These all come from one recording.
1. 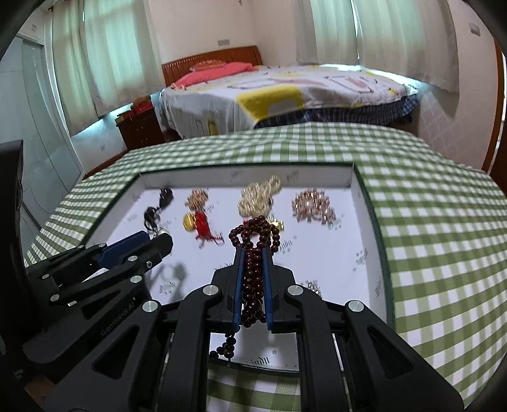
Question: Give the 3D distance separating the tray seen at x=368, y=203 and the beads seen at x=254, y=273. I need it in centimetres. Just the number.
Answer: 12.4

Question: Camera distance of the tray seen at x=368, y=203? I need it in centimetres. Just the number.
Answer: 16.0

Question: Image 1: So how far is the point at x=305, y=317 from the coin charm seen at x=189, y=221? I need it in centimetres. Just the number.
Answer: 18.2

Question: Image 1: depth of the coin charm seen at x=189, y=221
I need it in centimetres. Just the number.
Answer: 21.6

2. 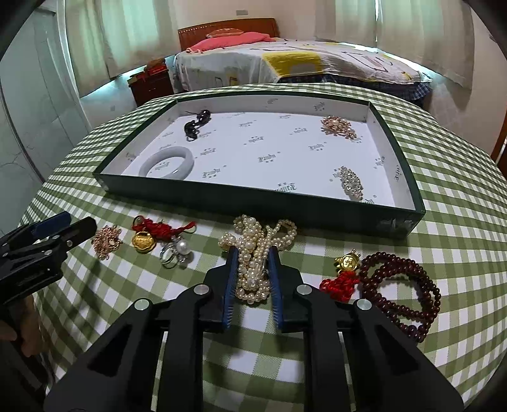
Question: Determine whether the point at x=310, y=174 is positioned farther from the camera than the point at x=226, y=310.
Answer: Yep.

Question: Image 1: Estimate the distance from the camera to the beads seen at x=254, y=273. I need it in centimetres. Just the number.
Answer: 11.5

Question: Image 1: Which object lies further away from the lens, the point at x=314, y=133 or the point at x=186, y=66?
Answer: point at x=186, y=66

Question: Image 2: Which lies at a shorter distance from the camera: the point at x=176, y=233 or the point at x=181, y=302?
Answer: point at x=181, y=302

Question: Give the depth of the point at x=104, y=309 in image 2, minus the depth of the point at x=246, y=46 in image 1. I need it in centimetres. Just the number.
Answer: -196.9

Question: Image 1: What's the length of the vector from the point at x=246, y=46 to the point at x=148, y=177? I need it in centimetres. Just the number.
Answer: 279.7

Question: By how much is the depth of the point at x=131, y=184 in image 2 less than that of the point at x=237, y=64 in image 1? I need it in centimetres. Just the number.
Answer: 163.5

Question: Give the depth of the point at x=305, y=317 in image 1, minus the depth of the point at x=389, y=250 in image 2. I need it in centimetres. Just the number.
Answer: -5.6

